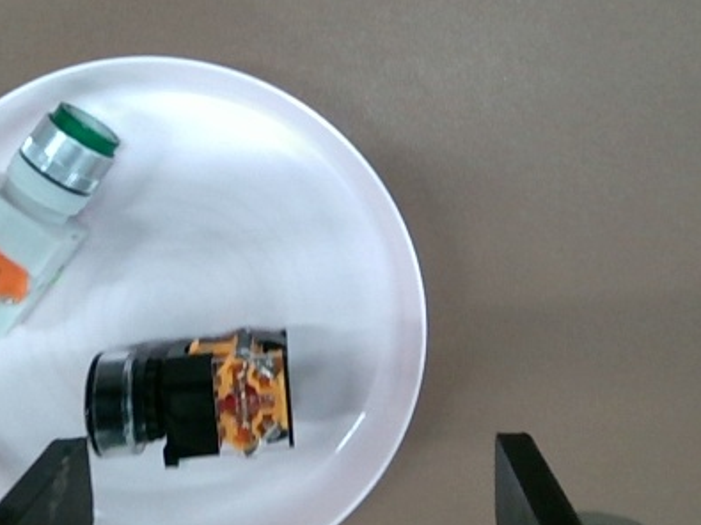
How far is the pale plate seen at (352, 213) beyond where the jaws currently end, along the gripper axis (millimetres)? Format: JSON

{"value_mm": 83}

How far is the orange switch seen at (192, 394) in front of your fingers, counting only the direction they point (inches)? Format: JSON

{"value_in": 2.3}

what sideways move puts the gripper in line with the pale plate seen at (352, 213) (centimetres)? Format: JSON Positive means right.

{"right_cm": 1.7}

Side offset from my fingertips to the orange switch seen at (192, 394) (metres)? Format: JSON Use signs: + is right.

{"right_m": -0.036}

